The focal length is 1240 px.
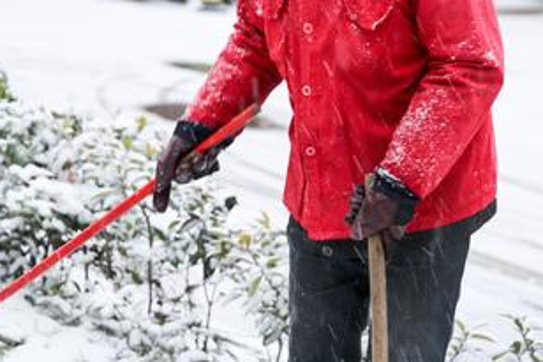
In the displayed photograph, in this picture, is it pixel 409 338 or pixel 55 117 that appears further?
pixel 55 117

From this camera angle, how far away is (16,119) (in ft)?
15.6

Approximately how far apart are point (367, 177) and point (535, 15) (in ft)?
55.5

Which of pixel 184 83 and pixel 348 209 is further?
pixel 184 83

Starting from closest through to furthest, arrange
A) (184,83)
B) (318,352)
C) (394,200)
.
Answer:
(394,200)
(318,352)
(184,83)

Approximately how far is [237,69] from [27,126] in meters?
1.74

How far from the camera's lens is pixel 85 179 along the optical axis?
14.8 feet

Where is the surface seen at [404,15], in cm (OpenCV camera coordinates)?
(29, -36, 270)

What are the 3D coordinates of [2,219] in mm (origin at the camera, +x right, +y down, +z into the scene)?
(-949, 137, 4394)

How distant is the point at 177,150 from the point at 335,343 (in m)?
0.65

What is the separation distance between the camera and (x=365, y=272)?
9.68 feet

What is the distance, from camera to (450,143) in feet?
8.57

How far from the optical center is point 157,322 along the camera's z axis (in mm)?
3992

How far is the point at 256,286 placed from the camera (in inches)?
151

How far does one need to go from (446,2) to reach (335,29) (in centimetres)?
27

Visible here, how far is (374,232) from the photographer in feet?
8.60

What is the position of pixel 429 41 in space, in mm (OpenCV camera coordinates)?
(338, -299, 2652)

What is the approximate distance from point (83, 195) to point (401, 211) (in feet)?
6.68

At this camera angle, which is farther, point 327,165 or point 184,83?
point 184,83

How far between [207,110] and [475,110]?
2.80 feet

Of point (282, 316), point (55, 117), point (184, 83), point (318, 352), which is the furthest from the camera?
point (184, 83)

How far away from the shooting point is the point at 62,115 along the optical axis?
16.5ft

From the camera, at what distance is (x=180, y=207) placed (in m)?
4.20
